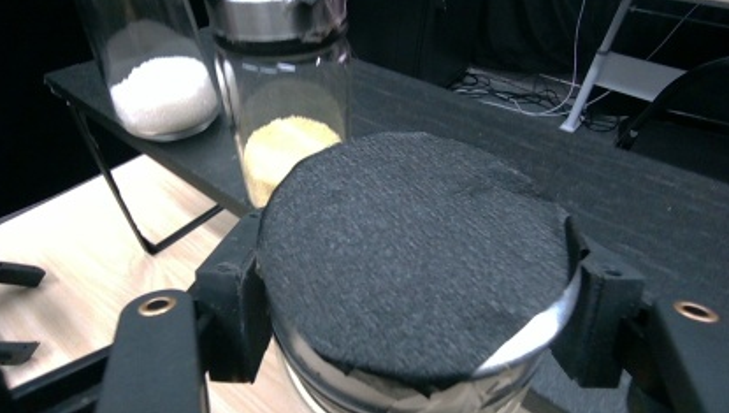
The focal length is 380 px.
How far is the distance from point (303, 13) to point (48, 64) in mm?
1334

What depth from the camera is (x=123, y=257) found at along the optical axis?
45.1 cm

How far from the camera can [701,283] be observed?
0.585 feet

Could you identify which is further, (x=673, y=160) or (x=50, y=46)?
(x=50, y=46)

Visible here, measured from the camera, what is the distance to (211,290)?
0.222ft

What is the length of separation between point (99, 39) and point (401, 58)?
1635 mm

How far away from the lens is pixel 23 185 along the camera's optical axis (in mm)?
1175

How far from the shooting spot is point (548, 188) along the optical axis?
227 mm

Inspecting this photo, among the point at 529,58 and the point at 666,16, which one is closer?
the point at 666,16

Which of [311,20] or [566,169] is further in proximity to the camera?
[566,169]

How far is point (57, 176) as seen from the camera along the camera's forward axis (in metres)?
1.239

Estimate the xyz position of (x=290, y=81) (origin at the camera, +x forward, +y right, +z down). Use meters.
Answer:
(0.149, -0.029, -0.049)

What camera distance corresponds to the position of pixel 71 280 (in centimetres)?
42.5

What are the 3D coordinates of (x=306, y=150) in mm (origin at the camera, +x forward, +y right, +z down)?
(173, -26, -26)

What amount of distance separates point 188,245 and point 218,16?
0.386 meters

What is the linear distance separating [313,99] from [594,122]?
2.196 m

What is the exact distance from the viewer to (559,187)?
0.749ft

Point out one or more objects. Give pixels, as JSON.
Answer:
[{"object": "jar", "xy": [413, 278]}]
